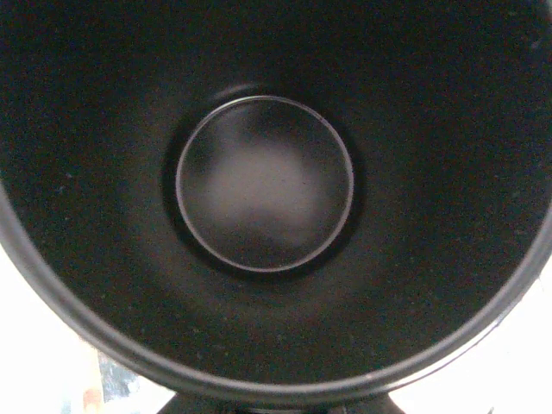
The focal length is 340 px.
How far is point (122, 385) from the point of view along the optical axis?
0.638 ft

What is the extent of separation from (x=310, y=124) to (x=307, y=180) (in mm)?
22

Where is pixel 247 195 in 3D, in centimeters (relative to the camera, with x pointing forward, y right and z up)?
(12.9, -1.1, 0.5)

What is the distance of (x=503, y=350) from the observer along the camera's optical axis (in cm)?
23.6

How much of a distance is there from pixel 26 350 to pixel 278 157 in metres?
0.185

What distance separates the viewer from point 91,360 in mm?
193

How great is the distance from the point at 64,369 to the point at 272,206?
0.161 m

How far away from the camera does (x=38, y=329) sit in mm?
194

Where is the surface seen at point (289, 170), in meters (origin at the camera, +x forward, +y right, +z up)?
(0.131, 0.006, 0.015)

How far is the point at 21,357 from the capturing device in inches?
7.48

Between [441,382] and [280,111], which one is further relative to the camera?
[441,382]

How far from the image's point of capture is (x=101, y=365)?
194mm

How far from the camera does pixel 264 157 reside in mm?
130

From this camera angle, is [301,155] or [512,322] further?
[512,322]

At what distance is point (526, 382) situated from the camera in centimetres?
23.4

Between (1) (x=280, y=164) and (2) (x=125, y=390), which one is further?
(2) (x=125, y=390)

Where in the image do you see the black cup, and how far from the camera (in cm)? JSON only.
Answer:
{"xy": [266, 184], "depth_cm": 13.0}
